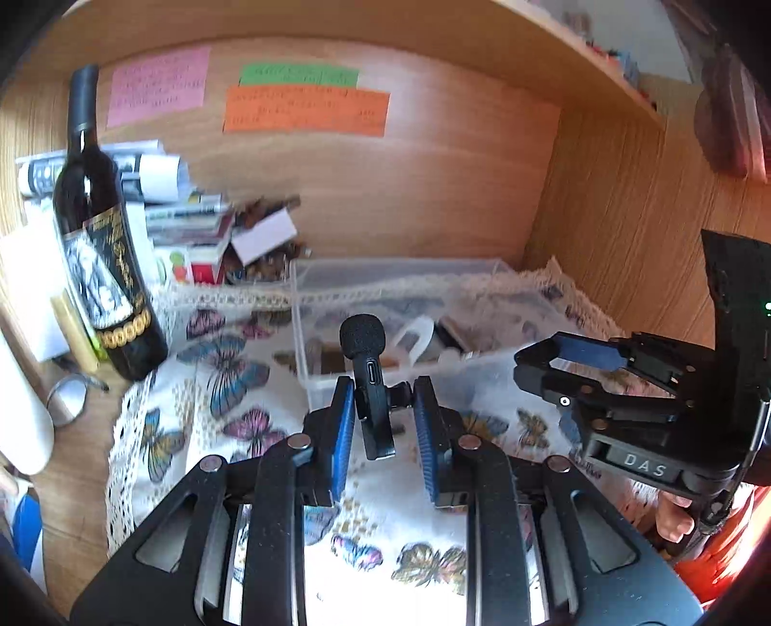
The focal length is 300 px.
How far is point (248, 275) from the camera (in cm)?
30.2
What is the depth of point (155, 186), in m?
0.19
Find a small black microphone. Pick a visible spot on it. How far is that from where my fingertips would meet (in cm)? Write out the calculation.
Where the fingertips would meet: pixel (385, 388), depth: about 13.1 cm
Small black microphone: pixel (362, 335), depth: about 12.6 cm
Ahead = object depth - fingertip depth = 12.6 - 13.1 = -0.5 cm
Right of the fingertips: about -1.0 cm
Down from the fingertips: about -2.4 cm
Straight-line distance = sqrt(ahead^2 + right^2 + down^2) = sqrt((-0.5)^2 + (-1.0)^2 + (-2.4)^2) = 2.6 cm
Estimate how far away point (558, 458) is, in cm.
6.5
